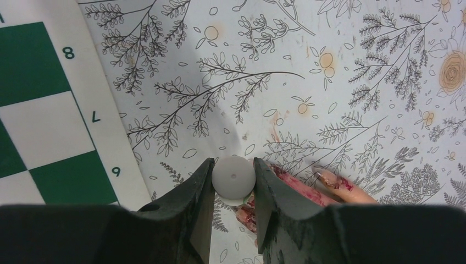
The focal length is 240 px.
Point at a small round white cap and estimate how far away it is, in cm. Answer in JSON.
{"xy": [233, 174], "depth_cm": 12.3}
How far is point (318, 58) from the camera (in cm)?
18.5
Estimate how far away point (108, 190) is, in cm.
15.3
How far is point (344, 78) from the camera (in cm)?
19.7
